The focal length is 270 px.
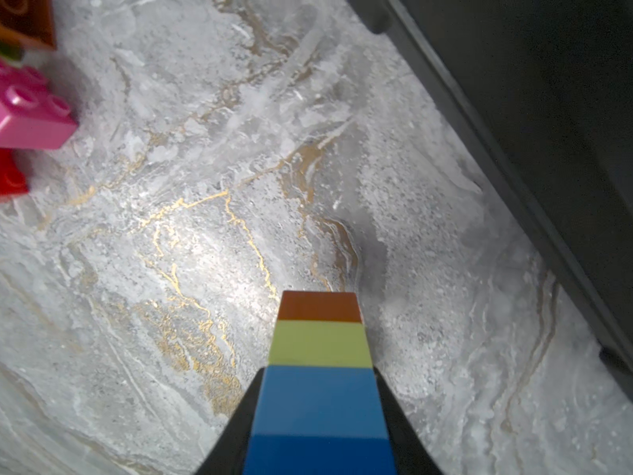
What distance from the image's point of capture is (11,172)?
0.141 meters

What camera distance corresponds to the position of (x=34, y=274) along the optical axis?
0.537 feet

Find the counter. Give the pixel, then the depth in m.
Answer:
(198, 206), 0.149 m

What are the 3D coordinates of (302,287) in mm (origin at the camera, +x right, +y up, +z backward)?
(-9, -27, -158)

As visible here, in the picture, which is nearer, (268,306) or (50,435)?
(268,306)

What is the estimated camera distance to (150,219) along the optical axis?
0.152 metres

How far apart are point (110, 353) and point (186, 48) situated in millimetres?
177

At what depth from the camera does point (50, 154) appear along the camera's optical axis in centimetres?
14.6

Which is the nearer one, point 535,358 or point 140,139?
point 140,139

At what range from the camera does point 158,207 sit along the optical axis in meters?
0.150

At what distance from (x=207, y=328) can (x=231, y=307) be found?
0.85 inches

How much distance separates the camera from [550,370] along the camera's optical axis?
0.164 m

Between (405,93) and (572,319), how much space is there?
0.156 meters

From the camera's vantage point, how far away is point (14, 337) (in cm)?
17.5

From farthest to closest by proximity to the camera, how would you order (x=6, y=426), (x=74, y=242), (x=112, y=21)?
(x=6, y=426), (x=74, y=242), (x=112, y=21)

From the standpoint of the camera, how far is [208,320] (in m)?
0.166

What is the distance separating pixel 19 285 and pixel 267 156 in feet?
0.567

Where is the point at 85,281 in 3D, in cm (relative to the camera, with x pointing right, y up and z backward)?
(-14.0, -2.5, -16.3)
